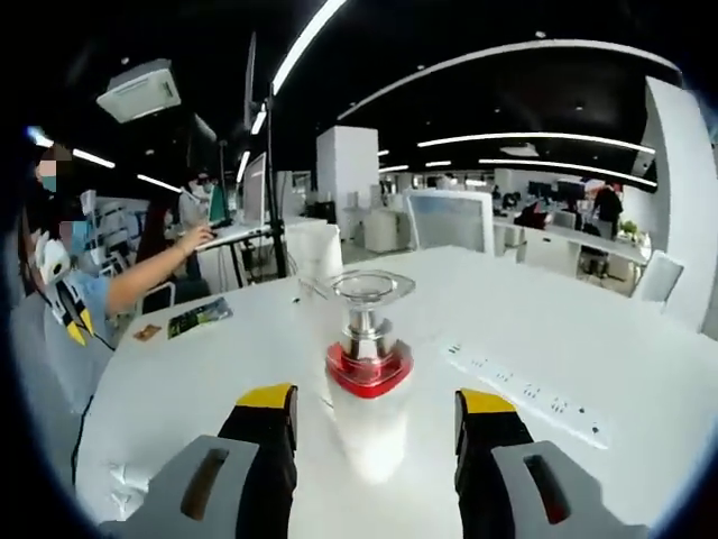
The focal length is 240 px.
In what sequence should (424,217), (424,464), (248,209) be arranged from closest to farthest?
(424,464) < (248,209) < (424,217)

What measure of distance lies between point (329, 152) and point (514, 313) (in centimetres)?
483.2

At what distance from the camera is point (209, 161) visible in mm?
1228

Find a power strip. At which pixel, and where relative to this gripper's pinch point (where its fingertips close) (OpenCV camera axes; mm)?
(527,395), offset (168, 77, 83)

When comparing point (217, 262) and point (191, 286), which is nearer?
point (191, 286)

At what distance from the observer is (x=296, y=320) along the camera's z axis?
402mm

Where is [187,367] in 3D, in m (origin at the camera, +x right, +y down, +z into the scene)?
(-0.277, 0.128, 0.256)

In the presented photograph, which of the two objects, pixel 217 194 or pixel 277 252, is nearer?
pixel 277 252

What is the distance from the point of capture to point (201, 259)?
58.88 inches

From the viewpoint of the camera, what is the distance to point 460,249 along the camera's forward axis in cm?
90.2

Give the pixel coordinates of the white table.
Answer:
(606, 371)

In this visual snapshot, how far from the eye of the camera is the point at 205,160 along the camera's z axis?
45.71 inches

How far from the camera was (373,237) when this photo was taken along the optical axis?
3838mm

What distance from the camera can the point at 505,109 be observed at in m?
2.677

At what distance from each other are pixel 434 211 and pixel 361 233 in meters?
3.289

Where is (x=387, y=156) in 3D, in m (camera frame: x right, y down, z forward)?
(0.340, -3.080, 5.266)

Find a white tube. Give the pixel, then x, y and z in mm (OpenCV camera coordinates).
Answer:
[315, 253], at (-37, -18, 149)

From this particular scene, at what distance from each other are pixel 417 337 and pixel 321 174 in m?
5.006

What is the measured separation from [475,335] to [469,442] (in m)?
0.311

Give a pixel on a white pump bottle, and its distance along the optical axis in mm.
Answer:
(367, 389), 228 mm

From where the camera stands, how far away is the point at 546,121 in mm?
2564
